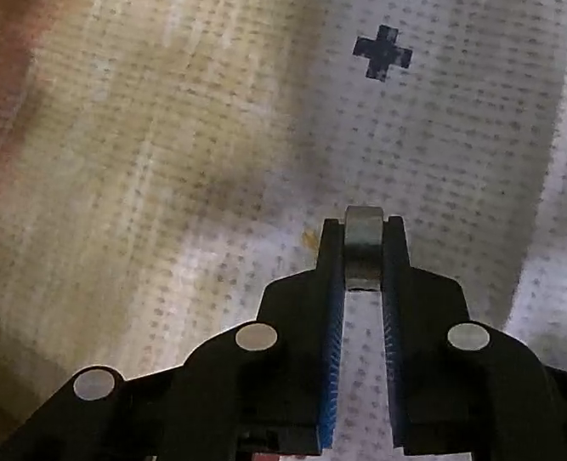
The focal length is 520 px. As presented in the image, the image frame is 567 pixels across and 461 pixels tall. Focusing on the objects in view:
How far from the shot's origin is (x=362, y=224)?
118 millimetres

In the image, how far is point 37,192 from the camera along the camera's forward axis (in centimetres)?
16.0

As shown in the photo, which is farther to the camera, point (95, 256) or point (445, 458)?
point (95, 256)

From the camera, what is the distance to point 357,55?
14.3cm

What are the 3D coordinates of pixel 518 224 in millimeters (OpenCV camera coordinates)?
(63, 0, 131)

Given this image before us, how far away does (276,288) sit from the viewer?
0.100 metres

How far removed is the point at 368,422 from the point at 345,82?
3.77 inches

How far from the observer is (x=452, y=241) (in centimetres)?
13.5

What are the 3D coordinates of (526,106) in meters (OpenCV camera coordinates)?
(0.068, -0.033, 0.132)

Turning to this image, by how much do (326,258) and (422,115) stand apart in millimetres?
58

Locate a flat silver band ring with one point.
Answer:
(361, 240)

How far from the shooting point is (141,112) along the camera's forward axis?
0.155 meters

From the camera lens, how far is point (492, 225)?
0.133 m

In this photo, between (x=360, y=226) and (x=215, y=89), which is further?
(x=215, y=89)

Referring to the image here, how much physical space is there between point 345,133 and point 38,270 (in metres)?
0.108

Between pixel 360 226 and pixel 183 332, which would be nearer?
pixel 360 226

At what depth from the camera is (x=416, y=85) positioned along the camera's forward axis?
0.139 meters

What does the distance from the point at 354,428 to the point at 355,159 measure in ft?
0.245
